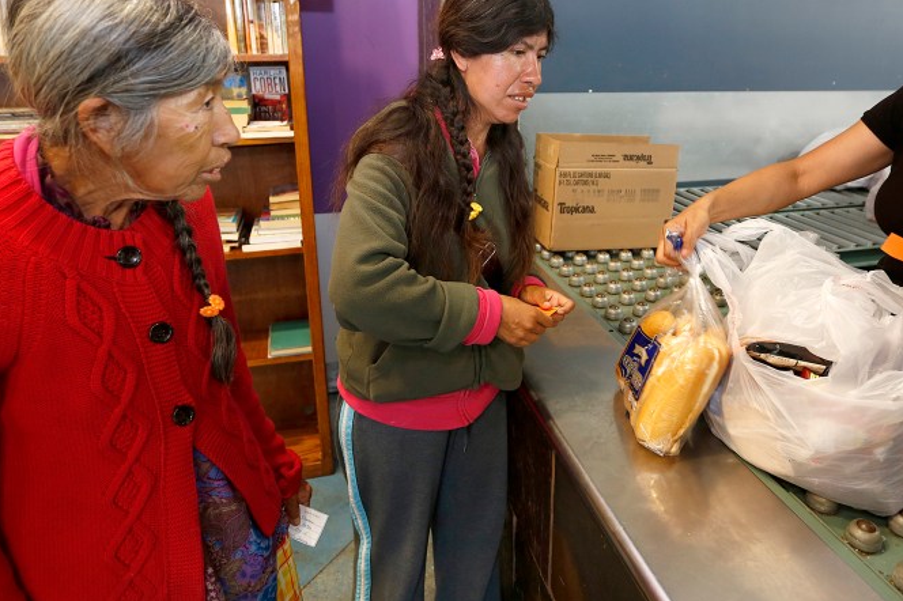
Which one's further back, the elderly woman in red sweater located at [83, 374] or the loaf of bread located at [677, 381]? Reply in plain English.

The loaf of bread, by depth.

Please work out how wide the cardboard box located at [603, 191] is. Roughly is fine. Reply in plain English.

39 cm or so.

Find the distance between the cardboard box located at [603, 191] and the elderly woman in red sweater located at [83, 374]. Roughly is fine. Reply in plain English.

Close to 140 cm.

